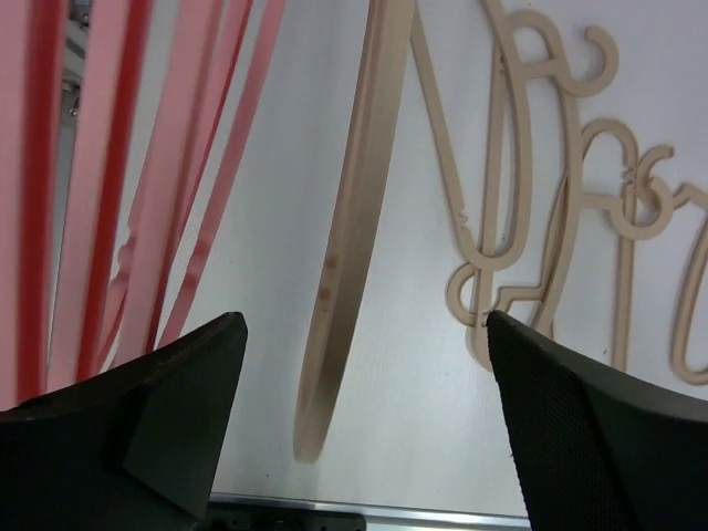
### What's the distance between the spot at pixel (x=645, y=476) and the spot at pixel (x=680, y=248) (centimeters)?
59.1 cm

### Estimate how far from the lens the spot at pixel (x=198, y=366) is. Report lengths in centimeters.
11.0 cm

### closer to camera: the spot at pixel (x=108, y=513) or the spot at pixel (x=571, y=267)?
The spot at pixel (x=108, y=513)

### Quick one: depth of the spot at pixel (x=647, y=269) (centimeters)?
52.9 cm

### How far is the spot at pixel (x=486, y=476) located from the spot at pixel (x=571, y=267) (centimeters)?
27.5 cm

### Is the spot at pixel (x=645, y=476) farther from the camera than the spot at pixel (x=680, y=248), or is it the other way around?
The spot at pixel (x=680, y=248)

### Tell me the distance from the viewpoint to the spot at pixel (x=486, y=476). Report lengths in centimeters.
52.4 cm

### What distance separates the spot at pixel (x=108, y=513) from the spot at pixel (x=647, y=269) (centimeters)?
60.6 cm

